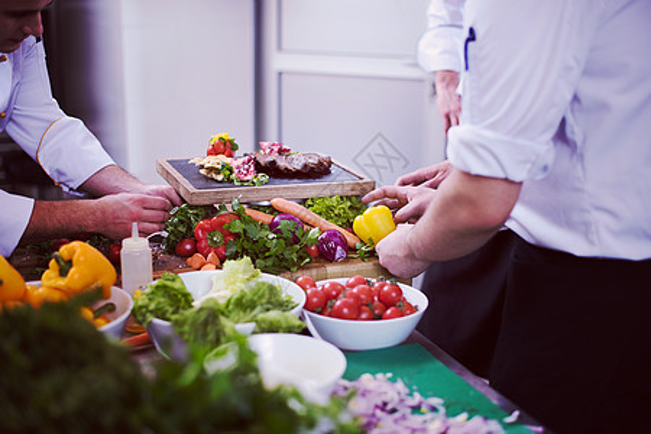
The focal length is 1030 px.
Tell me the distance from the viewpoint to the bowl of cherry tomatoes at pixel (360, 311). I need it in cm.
150.8 centimetres

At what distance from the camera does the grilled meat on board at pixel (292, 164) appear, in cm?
213.7 centimetres

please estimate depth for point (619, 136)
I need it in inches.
56.8 inches

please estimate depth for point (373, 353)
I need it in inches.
58.9 inches

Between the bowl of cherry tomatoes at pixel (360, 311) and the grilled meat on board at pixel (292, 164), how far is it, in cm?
68.7 centimetres

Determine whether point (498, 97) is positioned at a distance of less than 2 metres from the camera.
Yep

